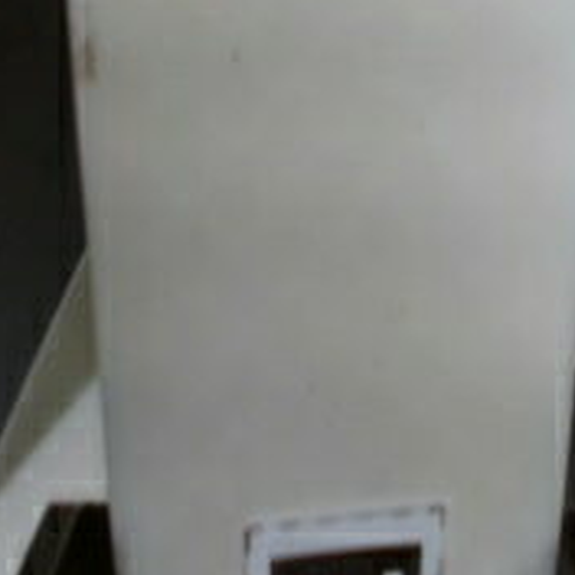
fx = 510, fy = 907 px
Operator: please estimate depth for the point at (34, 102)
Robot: ~8.3in
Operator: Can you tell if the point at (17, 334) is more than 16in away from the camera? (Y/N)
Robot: N
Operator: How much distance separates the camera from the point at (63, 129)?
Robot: ~8.5in
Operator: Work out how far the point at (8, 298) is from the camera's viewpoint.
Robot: ~8.9in
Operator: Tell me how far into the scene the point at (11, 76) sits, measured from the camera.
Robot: ~8.2in
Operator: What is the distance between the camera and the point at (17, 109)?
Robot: ~8.3in
